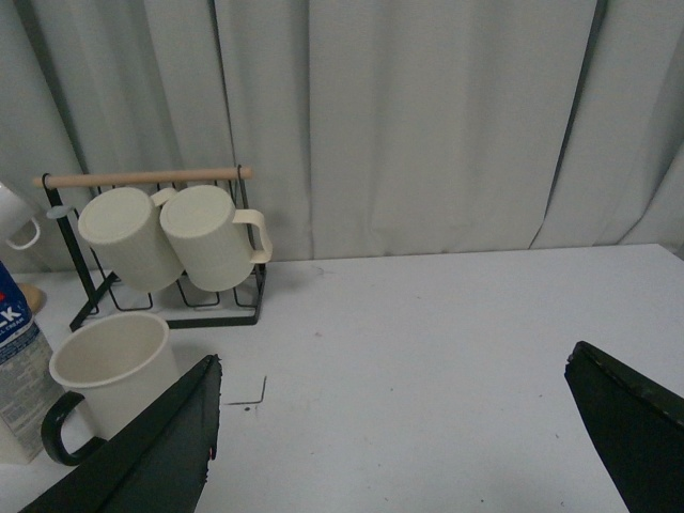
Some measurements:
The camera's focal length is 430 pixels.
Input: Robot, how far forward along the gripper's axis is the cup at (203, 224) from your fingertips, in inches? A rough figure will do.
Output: Close to 12 inches.
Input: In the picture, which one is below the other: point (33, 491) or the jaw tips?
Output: In the picture, point (33, 491) is below the jaw tips.
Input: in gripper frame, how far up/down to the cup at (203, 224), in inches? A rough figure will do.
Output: For the arm to point straight at the cup at (203, 224), its up/down shift in gripper coordinates is 4 inches down.
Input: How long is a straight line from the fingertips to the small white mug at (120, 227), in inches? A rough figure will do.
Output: 15 inches in a straight line.
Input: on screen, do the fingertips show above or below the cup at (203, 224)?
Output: The fingertips appear below the cup at (203, 224) in the image.
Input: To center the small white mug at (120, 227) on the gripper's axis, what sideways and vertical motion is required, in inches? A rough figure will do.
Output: Move 9 inches to the left and 4 inches down.
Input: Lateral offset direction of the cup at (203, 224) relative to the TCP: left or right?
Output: Confirmed: left.
